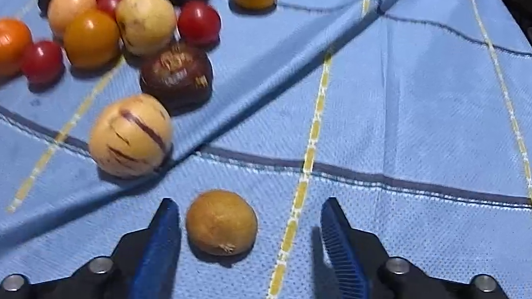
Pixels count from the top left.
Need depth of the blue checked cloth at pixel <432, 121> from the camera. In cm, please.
It's roughly 17.5 cm from the lens.
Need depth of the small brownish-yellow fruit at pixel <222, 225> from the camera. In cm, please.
It's roughly 11.3 cm from the lens.
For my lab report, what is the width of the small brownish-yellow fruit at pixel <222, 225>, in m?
roughly 0.028 m
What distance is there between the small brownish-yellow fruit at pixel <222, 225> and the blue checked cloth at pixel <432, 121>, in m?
About 0.145 m apart.
